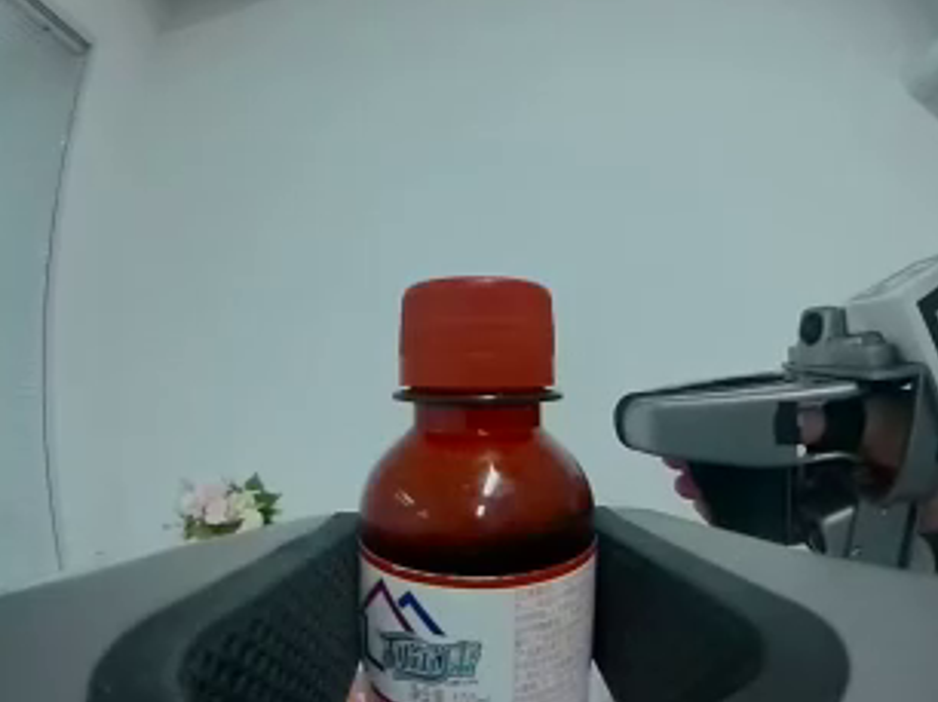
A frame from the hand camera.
Edge to edge, the red cap spans 3 centimetres.
The distance between the lens and the red cap is 9 centimetres.
